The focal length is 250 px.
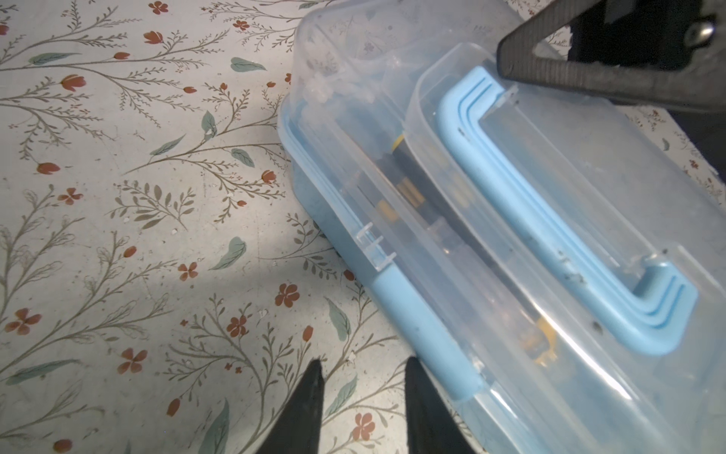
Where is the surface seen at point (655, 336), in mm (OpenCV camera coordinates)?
(97, 34, 85)

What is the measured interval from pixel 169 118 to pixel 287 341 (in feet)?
0.644

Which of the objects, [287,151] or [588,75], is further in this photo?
[287,151]

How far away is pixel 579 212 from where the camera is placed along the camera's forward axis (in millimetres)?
108

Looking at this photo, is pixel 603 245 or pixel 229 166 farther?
pixel 229 166

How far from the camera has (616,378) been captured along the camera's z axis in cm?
8.9

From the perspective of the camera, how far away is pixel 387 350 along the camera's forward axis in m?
0.189

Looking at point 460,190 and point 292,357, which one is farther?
point 292,357

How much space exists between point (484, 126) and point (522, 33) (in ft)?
0.130

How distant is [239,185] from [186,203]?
0.039m

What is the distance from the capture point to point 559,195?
0.362 feet

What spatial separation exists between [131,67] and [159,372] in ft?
0.770

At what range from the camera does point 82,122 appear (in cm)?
19.5

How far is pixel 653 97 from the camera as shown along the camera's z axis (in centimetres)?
9.9

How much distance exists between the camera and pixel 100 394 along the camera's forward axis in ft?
0.472

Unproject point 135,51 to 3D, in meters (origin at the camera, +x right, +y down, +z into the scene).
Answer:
(-0.204, -0.146, 0.228)

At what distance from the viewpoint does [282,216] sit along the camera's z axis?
206mm
